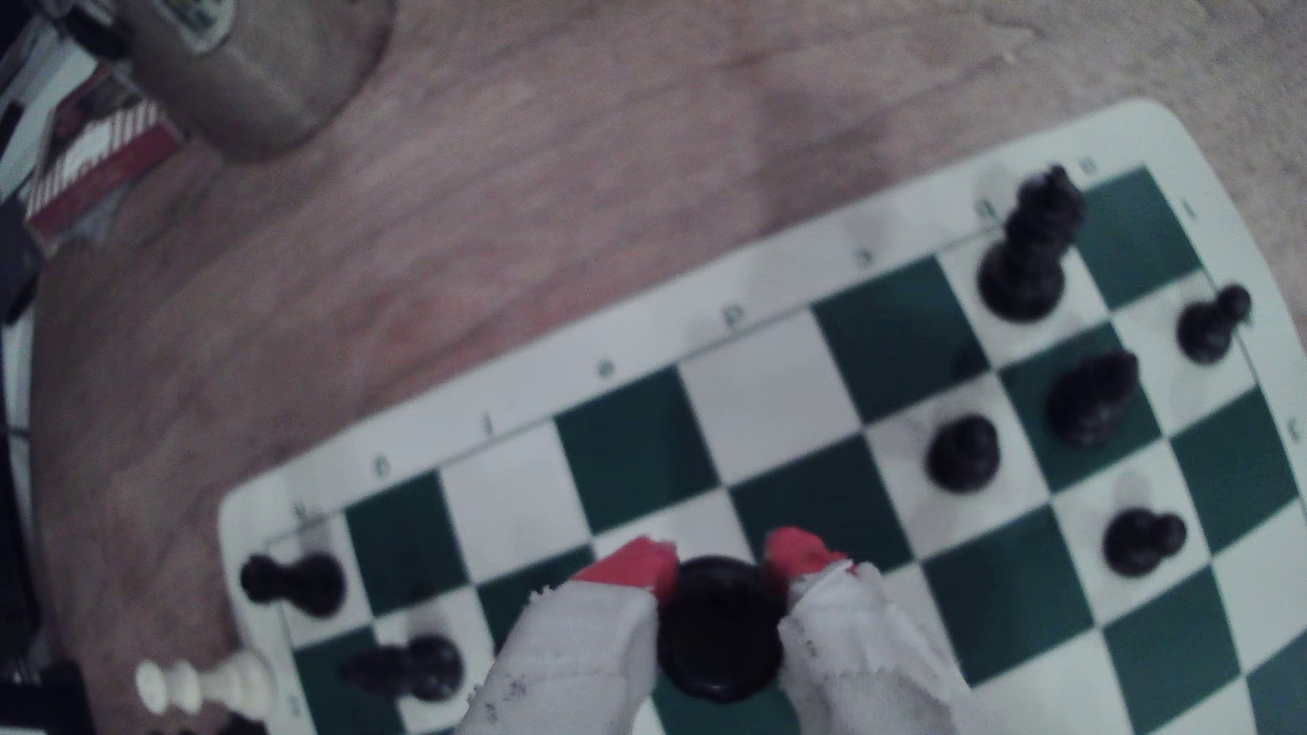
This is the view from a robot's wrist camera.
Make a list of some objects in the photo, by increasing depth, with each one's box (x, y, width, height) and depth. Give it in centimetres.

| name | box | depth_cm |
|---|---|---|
| green and white chessboard | [221, 102, 1086, 633] | 18.8 |
| white chess piece | [135, 650, 141, 71] | 22.0 |
| red box | [27, 67, 157, 179] | 29.5 |

